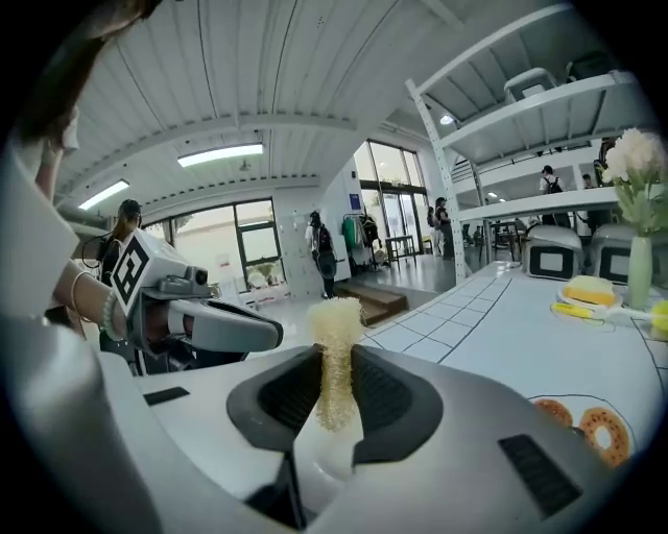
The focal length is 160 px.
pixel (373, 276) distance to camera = 3.15 metres.
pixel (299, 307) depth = 2.86 metres.
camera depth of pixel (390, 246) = 4.14 metres.
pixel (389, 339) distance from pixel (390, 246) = 4.18 metres.
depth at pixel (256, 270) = 3.46 metres.
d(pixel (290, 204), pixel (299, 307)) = 2.34 metres.
